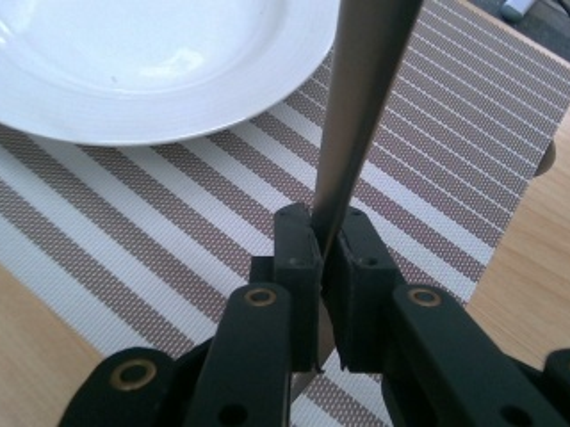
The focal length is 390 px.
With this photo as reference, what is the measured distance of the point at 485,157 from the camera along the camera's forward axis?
0.218m

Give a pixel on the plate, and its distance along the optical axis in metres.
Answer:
[109,61], 0.201 metres

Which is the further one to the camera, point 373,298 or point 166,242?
point 166,242

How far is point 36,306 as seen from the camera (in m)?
0.160

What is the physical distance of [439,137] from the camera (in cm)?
21.9

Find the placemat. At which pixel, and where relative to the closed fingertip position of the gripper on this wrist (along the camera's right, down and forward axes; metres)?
(442,150), offset (0.080, -0.042, 0.104)

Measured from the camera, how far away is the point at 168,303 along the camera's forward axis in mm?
168

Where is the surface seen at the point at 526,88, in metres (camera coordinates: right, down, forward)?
(0.151, -0.079, 0.242)

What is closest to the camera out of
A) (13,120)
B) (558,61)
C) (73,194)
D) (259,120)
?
(13,120)

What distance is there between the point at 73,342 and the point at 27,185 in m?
0.077

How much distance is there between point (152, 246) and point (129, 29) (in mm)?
124

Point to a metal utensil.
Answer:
[360,98]

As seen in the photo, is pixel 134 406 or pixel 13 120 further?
pixel 13 120

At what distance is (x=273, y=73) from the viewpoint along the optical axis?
7.09 inches

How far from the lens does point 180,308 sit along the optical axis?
0.167m

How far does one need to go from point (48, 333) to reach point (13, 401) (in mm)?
26

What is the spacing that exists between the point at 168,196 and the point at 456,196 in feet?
0.488

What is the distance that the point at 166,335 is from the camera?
163mm

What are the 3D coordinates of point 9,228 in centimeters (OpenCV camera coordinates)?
(-12.2, 0.7, 17.0)

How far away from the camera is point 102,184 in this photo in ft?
0.601
